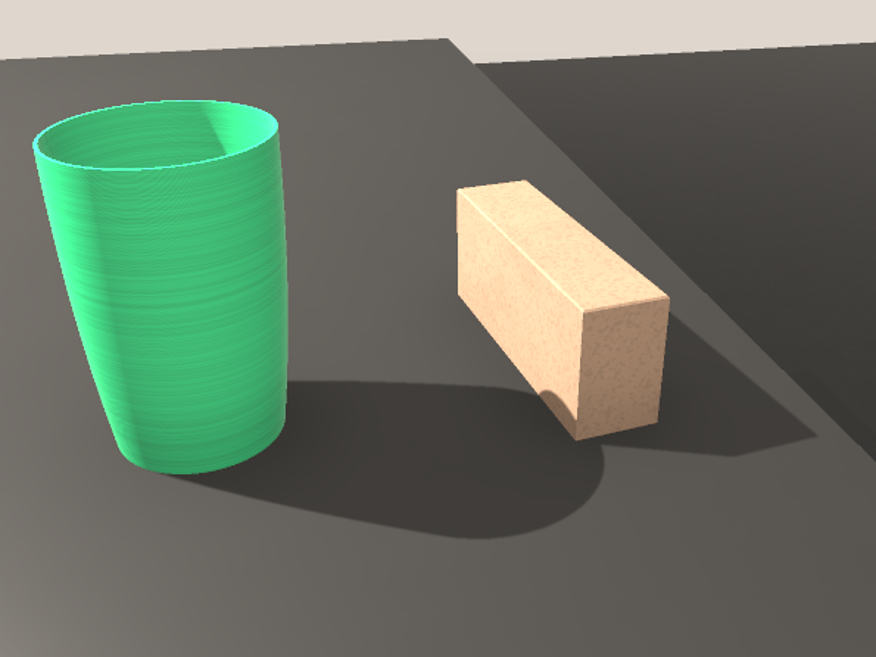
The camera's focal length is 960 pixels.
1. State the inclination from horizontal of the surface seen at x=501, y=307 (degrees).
90
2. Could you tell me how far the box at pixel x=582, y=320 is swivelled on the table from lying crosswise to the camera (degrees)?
71
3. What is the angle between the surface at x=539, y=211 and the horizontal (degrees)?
0
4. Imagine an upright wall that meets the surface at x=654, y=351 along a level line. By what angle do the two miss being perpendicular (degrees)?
90
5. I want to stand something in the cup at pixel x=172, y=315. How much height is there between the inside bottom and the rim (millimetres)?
118
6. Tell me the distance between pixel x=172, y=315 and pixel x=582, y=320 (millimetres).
143
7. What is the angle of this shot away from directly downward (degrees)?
61
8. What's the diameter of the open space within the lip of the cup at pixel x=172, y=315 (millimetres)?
78
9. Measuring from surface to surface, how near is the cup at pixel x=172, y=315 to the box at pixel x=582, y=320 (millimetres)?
96
